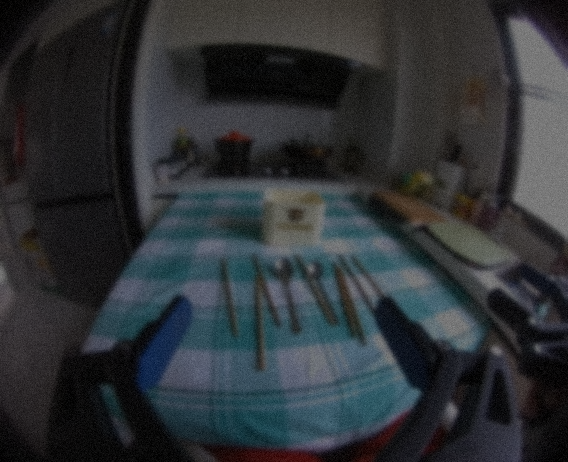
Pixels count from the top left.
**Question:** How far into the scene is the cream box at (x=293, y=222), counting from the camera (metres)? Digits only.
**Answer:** 0.572

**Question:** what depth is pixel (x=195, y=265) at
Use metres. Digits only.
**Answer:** 0.492

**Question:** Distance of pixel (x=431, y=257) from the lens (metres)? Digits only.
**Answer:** 0.591

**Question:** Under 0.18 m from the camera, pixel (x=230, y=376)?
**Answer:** No.

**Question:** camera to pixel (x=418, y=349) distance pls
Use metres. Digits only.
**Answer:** 0.064

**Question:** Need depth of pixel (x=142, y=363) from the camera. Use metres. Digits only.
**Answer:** 0.058

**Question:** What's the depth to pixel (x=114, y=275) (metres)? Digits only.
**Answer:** 0.978

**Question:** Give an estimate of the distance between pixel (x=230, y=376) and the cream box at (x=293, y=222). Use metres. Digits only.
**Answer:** 0.404

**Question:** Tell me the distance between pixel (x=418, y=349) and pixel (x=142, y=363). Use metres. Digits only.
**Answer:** 0.104

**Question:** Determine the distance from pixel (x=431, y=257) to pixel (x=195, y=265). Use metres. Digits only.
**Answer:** 0.696

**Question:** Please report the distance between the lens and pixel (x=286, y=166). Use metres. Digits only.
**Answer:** 1.359

